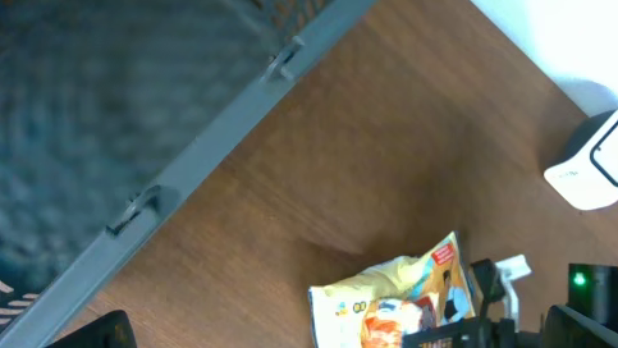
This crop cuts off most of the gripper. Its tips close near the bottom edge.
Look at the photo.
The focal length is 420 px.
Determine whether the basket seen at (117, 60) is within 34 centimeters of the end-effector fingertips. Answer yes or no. no
